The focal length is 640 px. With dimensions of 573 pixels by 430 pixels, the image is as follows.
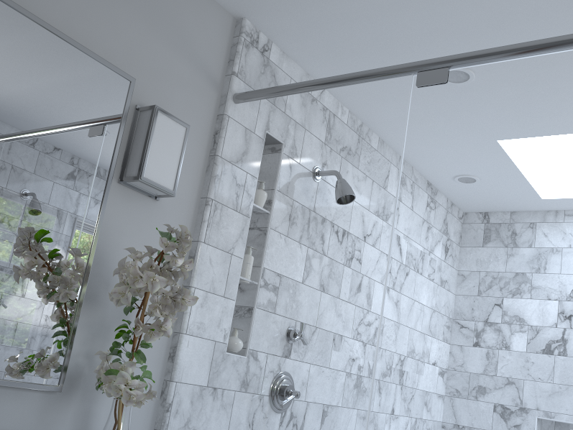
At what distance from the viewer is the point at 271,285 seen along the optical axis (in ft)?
18.0

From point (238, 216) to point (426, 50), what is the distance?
3.62 meters

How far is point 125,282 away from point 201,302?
364cm

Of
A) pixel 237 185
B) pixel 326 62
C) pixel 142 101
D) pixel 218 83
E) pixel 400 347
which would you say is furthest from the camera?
pixel 237 185

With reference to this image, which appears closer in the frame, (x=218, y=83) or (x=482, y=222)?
(x=218, y=83)

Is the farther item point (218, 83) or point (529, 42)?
point (218, 83)

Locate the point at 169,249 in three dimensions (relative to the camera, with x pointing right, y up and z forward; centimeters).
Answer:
(-30, -9, 164)

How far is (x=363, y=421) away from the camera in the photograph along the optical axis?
5.03 m

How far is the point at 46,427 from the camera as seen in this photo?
1.75 meters

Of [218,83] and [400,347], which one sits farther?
[400,347]

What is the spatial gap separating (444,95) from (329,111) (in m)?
1.16

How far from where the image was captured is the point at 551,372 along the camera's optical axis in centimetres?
548

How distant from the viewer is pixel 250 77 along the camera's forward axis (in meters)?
2.47

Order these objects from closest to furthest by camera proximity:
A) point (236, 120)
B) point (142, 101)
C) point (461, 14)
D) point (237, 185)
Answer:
1. point (142, 101)
2. point (461, 14)
3. point (237, 185)
4. point (236, 120)

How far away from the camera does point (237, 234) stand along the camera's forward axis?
5.80 m

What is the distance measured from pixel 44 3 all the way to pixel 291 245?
4.13m

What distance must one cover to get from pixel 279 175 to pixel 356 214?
829 millimetres

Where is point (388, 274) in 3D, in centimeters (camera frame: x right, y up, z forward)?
(95, -55, 594)

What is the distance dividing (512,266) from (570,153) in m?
1.32

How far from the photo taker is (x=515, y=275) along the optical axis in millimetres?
6217

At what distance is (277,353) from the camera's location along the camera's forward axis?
16.7 feet

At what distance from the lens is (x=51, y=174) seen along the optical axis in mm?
1763

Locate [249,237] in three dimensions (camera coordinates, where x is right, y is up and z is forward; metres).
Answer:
(-0.35, -0.21, 5.90)
